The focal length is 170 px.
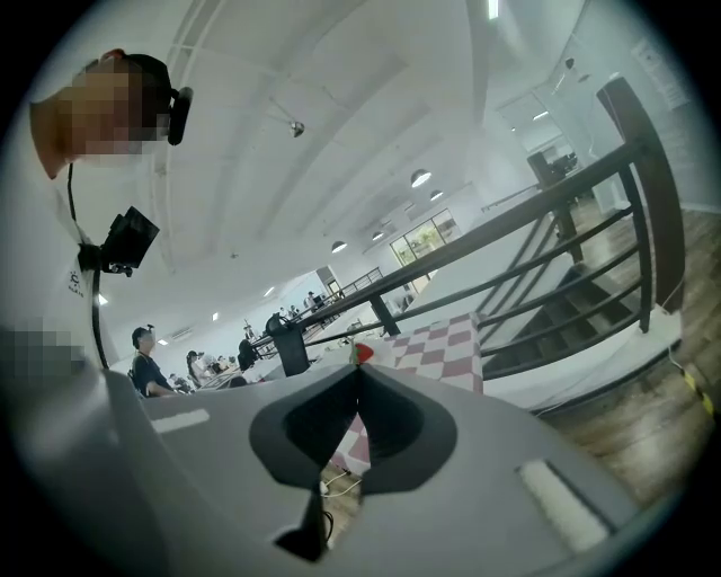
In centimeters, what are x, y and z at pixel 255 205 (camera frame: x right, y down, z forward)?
(-252.5, -190.9, 351.5)

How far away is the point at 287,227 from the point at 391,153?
379.6cm

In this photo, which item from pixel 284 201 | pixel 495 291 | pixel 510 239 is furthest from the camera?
pixel 284 201

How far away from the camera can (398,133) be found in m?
3.400

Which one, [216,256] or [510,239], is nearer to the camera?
[510,239]

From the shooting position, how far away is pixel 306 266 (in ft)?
19.682

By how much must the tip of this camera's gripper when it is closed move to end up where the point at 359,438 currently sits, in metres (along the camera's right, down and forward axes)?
(0.007, 0.380, 0.276)

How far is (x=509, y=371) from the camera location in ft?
2.434

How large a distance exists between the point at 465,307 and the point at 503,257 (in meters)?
0.779

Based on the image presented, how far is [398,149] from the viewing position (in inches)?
156.00

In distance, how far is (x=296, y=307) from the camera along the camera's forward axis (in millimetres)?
5832

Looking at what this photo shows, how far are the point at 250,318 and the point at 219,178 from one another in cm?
432.9

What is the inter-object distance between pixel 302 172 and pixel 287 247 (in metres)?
2.728

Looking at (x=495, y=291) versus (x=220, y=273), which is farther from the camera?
(x=220, y=273)

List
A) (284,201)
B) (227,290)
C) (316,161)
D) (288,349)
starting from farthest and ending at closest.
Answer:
(227,290) > (284,201) > (316,161) > (288,349)

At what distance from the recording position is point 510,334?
6.362ft

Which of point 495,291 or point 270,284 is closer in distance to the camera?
point 495,291

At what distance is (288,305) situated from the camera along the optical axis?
5.788 metres

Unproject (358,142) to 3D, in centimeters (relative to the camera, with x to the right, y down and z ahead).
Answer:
(-2.8, -331.6, 329.3)

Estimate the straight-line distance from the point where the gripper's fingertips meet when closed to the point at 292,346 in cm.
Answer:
149.9

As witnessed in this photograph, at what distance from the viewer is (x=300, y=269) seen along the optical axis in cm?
586.8

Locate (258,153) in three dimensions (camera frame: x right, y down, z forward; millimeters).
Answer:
(-1854, -2398, 2384)

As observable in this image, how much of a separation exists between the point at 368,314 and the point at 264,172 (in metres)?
5.209

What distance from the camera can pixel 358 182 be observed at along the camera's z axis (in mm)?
4717

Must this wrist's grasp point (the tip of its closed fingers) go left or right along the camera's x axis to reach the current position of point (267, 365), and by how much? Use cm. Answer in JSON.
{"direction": "left", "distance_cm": 106.5}

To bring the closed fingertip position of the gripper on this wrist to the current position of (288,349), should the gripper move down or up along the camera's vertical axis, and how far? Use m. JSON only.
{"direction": "down", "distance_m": 0.542}

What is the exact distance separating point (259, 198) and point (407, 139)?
13.516 ft
